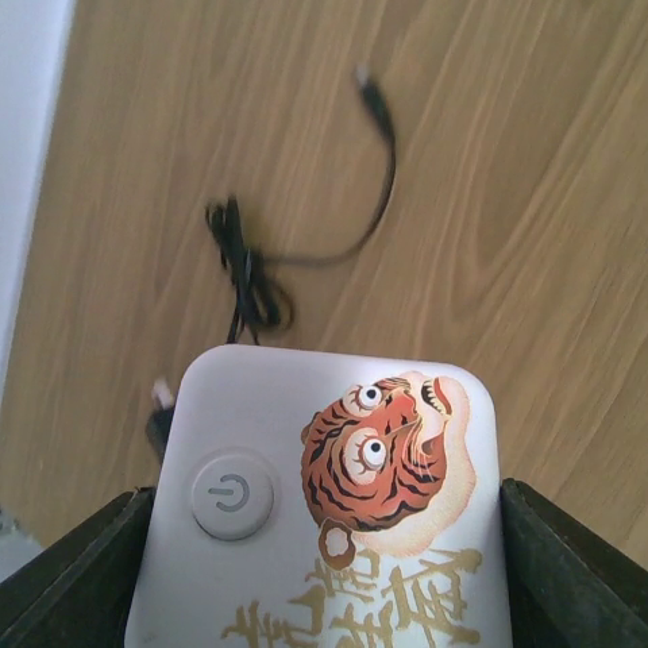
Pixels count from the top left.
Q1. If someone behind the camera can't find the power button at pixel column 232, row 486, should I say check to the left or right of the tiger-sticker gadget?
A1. left

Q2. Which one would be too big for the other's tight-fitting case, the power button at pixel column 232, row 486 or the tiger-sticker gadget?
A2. the tiger-sticker gadget

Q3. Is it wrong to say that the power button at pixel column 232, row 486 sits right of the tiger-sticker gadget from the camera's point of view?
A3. yes

